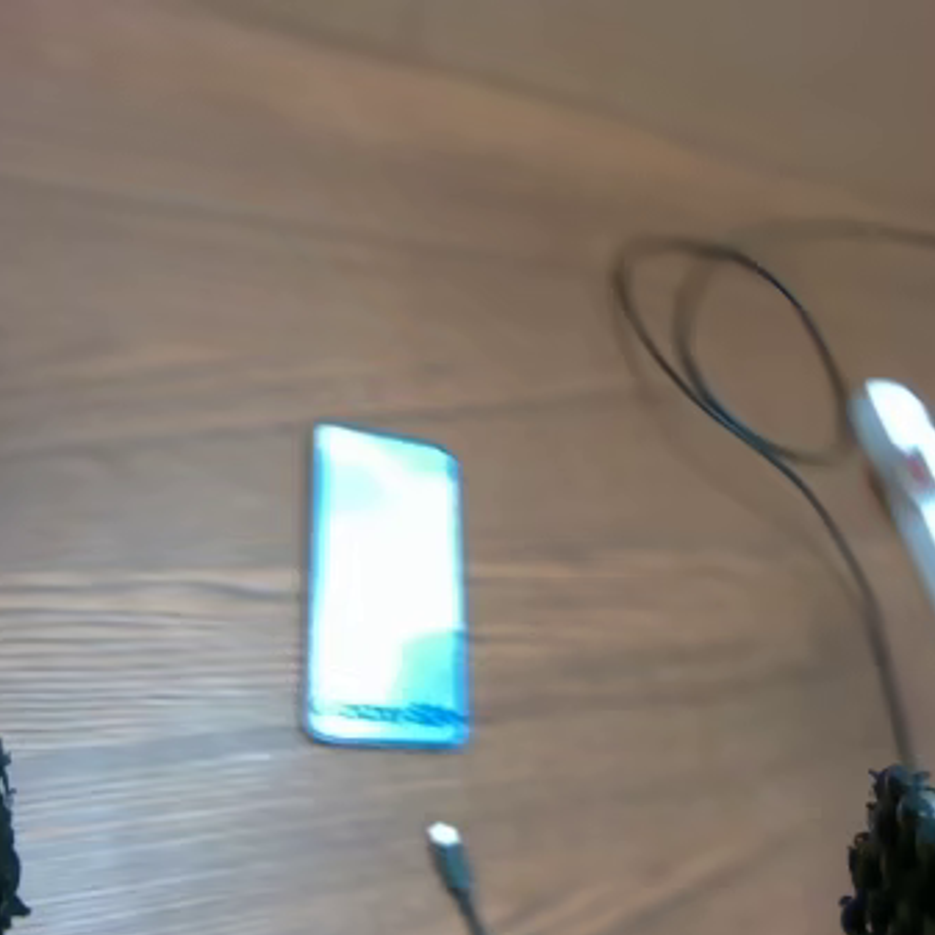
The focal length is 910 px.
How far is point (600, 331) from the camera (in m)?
0.59
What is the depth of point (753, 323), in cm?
67.6
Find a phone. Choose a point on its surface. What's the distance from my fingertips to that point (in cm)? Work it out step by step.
Where the fingertips would meet: pixel (439, 821), depth ≈ 9.5 cm
Phone: pixel (387, 656), depth ≈ 41.6 cm
Ahead = object depth − fingertip depth = 41.6 − 9.5 = 32.1 cm
Right of the fingertips ≈ -2.8 cm
Down from the fingertips ≈ 3.7 cm
Distance = √(ahead² + right² + down²) = √(32.1² + (-2.8)² + 3.7²) = 32.4 cm
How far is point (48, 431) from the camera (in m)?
0.39
